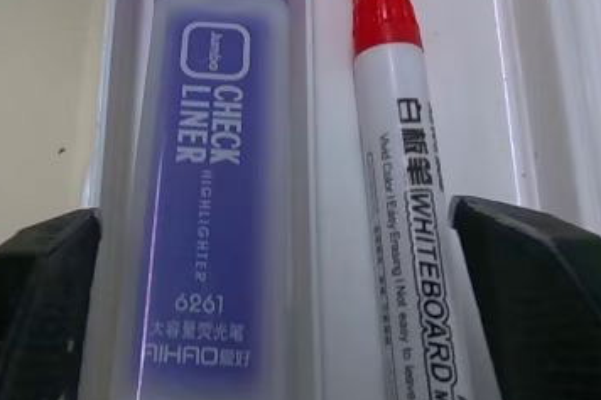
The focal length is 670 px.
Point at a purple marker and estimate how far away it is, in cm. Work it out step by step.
Pixel: (208, 287)
Edges: (136, 154), (288, 165)
Size in the image = sqrt((288 - 136)^2 + (165 - 154)^2) = 152 px
Real size: about 2.7 cm
Depth = focal length * real size / size in the image = 670 * 2.7 / 152 = 11.9 cm
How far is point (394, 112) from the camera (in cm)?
12.2
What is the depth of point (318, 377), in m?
0.115
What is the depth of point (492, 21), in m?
0.140
